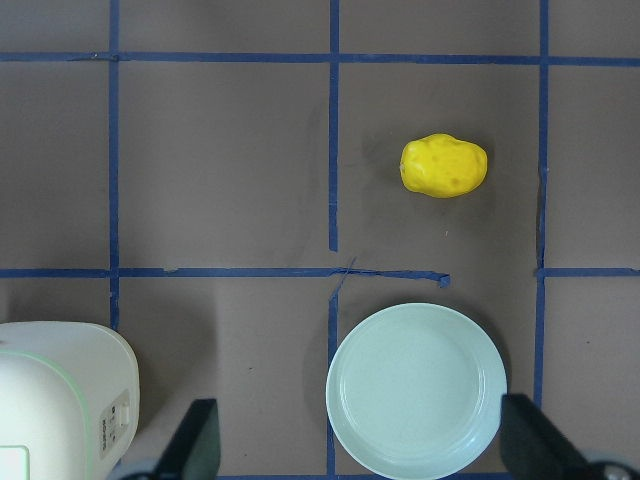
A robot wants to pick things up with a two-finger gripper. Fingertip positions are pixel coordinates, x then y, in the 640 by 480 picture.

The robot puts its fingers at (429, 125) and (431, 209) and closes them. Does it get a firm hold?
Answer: Yes

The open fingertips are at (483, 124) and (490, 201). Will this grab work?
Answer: No

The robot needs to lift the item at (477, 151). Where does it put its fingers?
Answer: [[440, 207], [442, 127]]

